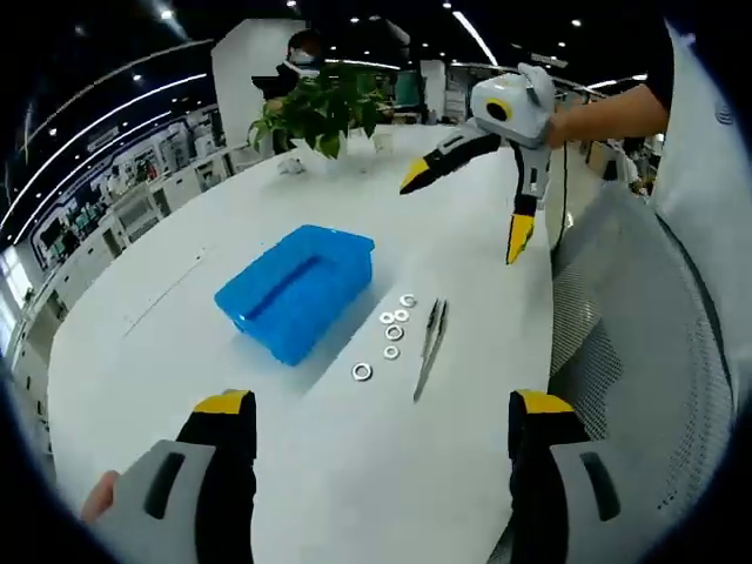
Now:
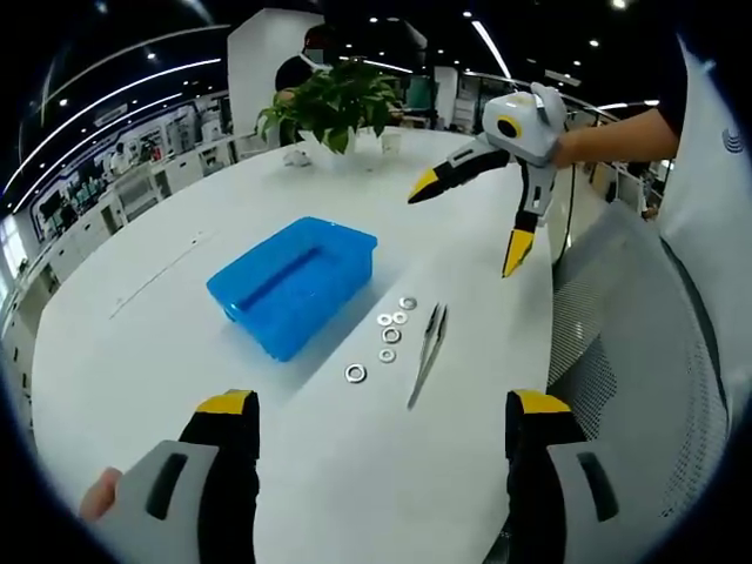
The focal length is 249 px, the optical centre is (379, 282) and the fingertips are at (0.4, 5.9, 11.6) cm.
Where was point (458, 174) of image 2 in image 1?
[449, 161]
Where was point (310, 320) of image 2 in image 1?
[314, 324]
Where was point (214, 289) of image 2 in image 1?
[221, 302]
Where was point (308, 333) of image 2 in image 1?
[313, 336]
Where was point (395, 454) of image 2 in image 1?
[402, 451]
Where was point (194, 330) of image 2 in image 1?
[204, 343]
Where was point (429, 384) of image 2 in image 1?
[432, 377]
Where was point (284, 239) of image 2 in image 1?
[284, 249]
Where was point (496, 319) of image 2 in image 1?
[498, 307]
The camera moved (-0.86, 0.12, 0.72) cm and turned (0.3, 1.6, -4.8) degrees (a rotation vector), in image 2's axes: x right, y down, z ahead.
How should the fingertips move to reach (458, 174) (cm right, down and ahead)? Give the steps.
Same point in image 1: (449, 161)
Lens distortion: too large to triangulate
Depth ≈ 26.3 cm
Right of the camera ≈ 9.3 cm
Down from the camera ≈ -12.8 cm
From the fingertips = (right, down, depth) - fingertips = (9.3, -12.8, 26.3) - (0.4, 5.9, 11.6) = (8.9, -18.7, 14.7) cm
Would closing now pinch that exact spot? no
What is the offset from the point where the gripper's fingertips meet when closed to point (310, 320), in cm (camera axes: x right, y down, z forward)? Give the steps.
Same point in image 1: (314, 324)
Lens distortion: small
With the camera's turn undone = (314, 324) rotated by (-0.3, -1.6, 4.8) degrees = (303, 320)
Parallax in x = 303 - 310 = -7 px, too small to triangulate
Depth ≈ 22.9 cm
Right of the camera ≈ -6.6 cm
Down from the camera ≈ 3.6 cm
From the fingertips = (right, down, depth) - fingertips = (-6.6, 3.6, 22.9) - (0.4, 5.9, 11.6) = (-7.0, -2.3, 11.3) cm
Would closing now pinch that exact spot? no
